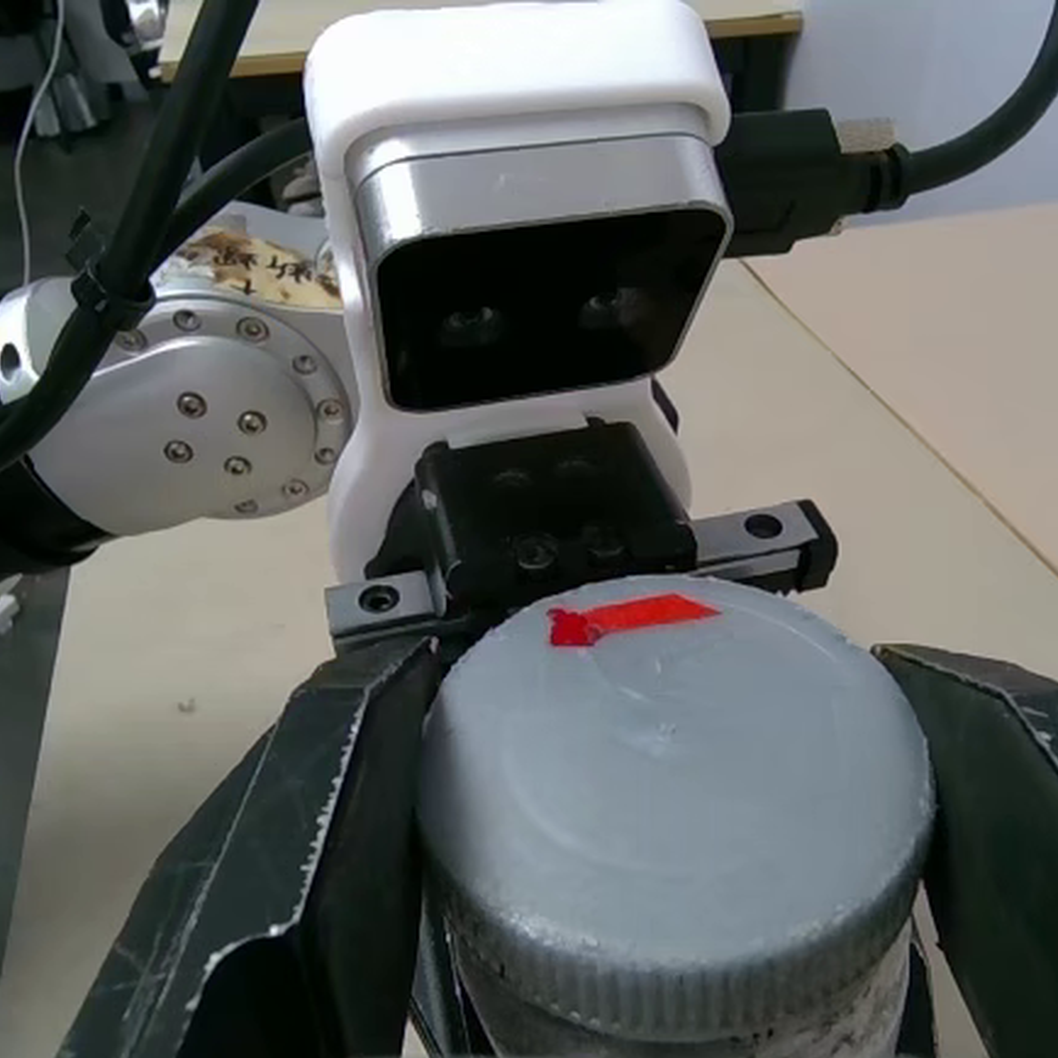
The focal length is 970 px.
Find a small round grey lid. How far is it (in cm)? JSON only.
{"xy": [676, 817], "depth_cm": 8.0}
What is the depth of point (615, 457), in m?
0.148
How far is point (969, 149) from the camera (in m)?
0.131
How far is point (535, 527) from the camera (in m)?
0.136
